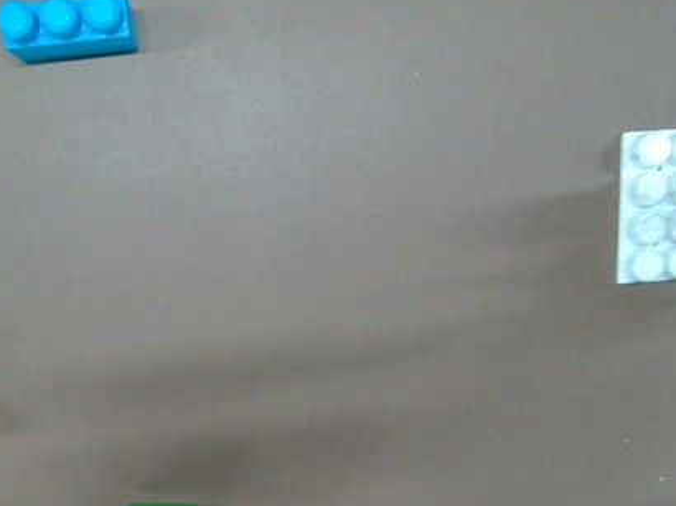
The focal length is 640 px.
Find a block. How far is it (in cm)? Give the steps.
Position in the image: (58, 27)
Endpoints: (0, 33), (133, 18)
Size in pixels = √((133 − 0)² + (33 − 18)²) = 134 px
Real size ≈ 9.6 cm
Depth = focal length × real size / size in pixels = 640 × 9.6 / 134 = 45.9 cm
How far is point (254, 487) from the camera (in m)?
0.584
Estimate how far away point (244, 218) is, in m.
0.538
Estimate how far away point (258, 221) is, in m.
0.539
